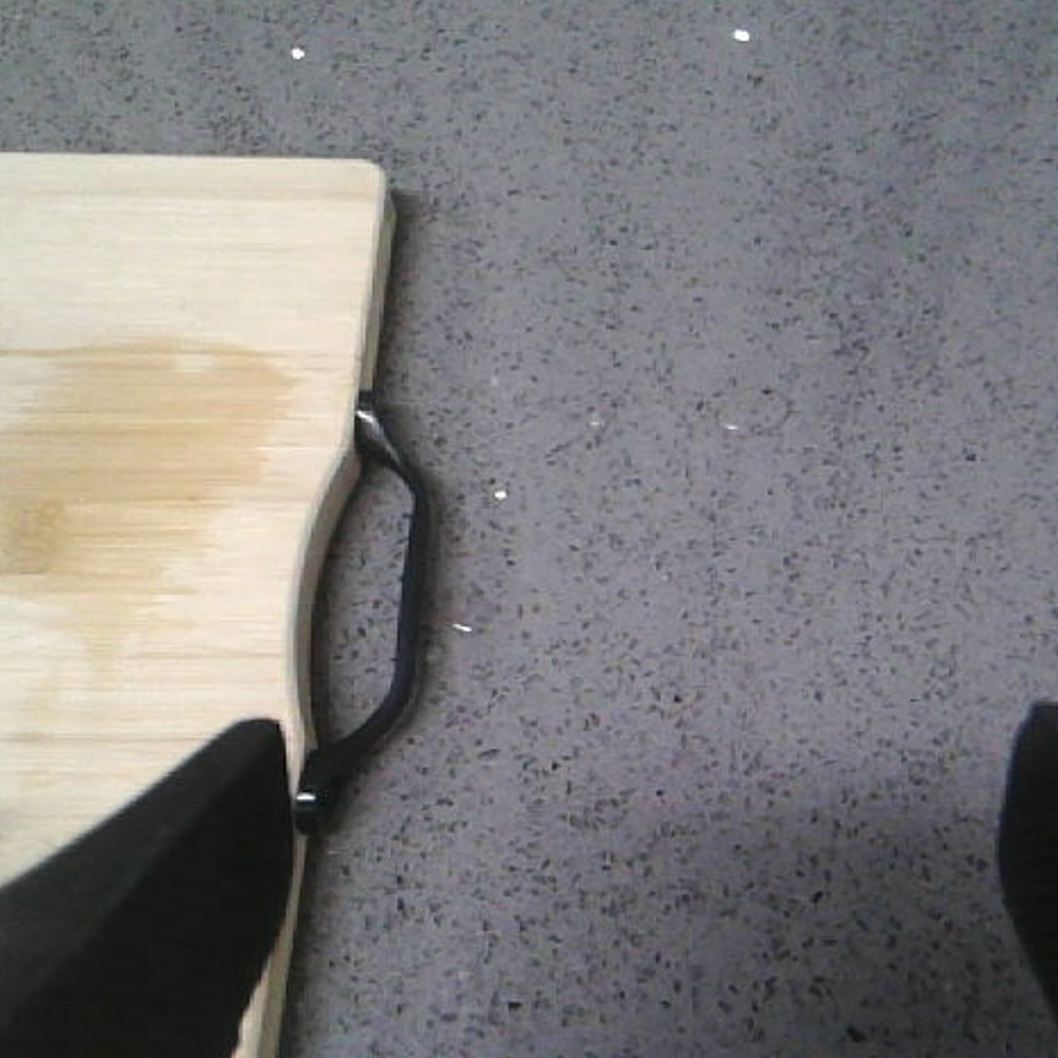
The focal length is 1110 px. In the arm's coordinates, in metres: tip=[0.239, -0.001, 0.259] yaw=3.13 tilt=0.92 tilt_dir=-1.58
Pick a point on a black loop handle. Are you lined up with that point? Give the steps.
Black loop handle: at (330, 763)
Going straight down, the gripper lands at: (677, 993)
Error right in the picture ≈ -0.076 m
Error up in the picture ≈ 0.046 m
Picture right, in the arm's axes = (cos(yaw), sin(yaw)) = (cos(3.13), sin(3.13)) = (-1.000, 0.012)
Picture up, in the arm's axes = (-sin(yaw), cos(yaw)) = (-0.012, -1.000)
Move = error right * picture right + error up * picture up = -0.076 * (-1.000, 0.012) + 0.046 * (-0.012, -1.000) = (0.075, -0.047) m
New position = tip + move = (0.239, -0.001) + (0.075, -0.047) = (0.314, -0.048) m
Length of the move = sqrt(0.075^2 + (-0.047)^2) = 0.089 m
Lined up (within 0.02 m)? 0.089 >= 0.02, so no
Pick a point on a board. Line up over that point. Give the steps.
Board: at (153, 325)
Going straight down, the gripper lands at: (677, 993)
Error right in the picture ≈ -0.135 m
Error up in the picture ≈ 0.165 m
Picture right, in the arm's axes = (cos(yaw), sin(yaw)) = (cos(3.13), sin(3.13)) = (-1.000, 0.012)
Picture up, in the arm's axes = (-sin(yaw), cos(yaw)) = (-0.012, -1.000)
Move = error right * picture right + error up * picture up = -0.135 * (-1.000, 0.012) + 0.165 * (-0.012, -1.000) = (0.133, -0.167) m
New position = tip + move = (0.239, -0.001) + (0.133, -0.167) = (0.372, -0.168) m
Length of the move = sqrt(0.133^2 + (-0.167)^2) = 0.213 m
Lined up to begin with (within 0.02 m)? 0.213 >= 0.02, so no
